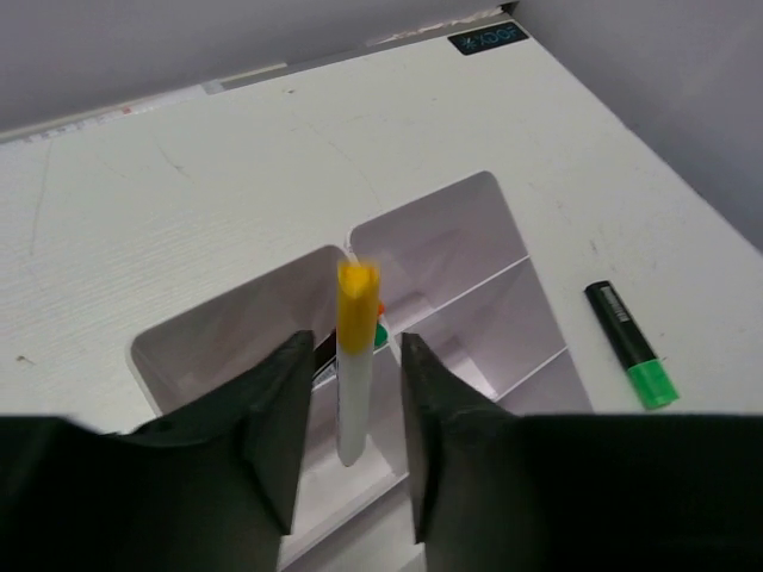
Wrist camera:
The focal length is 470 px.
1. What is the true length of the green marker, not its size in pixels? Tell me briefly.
My estimate is 11cm.
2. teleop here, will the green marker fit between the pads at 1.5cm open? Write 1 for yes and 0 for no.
0
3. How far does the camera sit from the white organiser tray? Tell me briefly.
That's 28cm.
